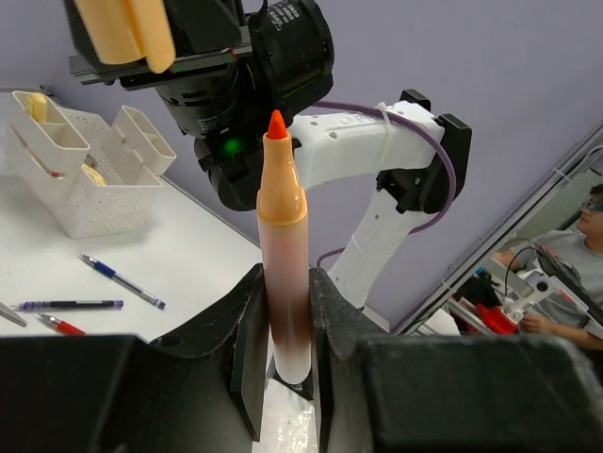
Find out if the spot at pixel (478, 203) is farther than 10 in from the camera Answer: Yep.
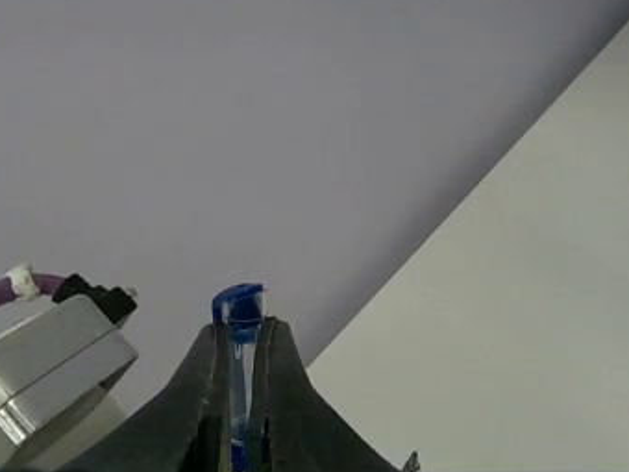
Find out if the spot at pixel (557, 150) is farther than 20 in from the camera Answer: Yep.
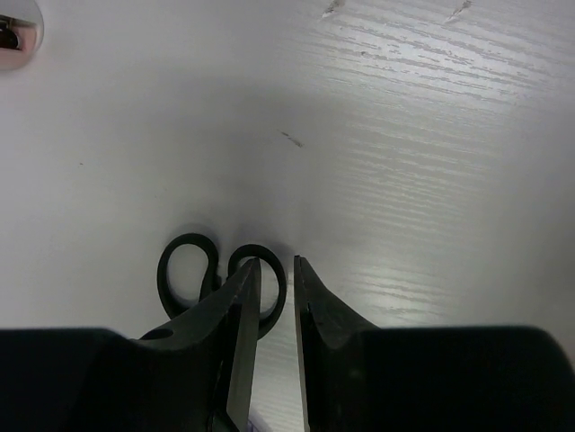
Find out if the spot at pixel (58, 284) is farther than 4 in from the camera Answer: Yep.
